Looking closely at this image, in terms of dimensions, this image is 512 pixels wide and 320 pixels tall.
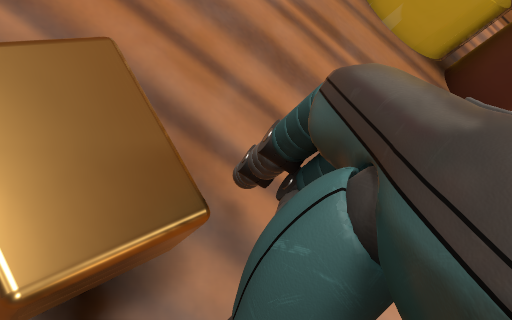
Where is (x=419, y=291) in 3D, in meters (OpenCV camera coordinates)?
(0.024, 0.020, 0.069)

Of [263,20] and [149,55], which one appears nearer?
[149,55]

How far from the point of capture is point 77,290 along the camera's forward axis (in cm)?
15.9

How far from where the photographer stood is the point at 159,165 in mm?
176

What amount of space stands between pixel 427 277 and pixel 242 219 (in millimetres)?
177

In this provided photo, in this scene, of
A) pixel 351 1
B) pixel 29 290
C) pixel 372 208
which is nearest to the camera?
pixel 372 208

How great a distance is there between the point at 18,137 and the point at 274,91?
0.19 metres

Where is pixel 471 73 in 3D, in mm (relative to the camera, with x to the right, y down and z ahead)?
(222, -89, 480)

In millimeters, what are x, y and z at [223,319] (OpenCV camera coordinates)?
(-14, 71, 206)

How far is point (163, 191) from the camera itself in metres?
0.17

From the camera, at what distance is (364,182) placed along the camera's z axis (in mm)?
90

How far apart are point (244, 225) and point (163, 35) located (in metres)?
0.12

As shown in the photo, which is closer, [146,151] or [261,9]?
[146,151]

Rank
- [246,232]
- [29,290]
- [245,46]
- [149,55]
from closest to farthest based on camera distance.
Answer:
[29,290] < [246,232] < [149,55] < [245,46]

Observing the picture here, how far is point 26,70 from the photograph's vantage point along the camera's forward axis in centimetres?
16.3

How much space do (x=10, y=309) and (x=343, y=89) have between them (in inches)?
4.28

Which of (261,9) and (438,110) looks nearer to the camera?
(438,110)

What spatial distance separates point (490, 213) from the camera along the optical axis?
0.207ft

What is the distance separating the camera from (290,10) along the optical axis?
38.0cm

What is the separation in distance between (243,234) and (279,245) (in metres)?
0.14

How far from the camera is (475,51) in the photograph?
1.598 feet

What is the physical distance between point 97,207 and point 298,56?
23.5 centimetres

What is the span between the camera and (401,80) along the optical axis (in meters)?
0.11
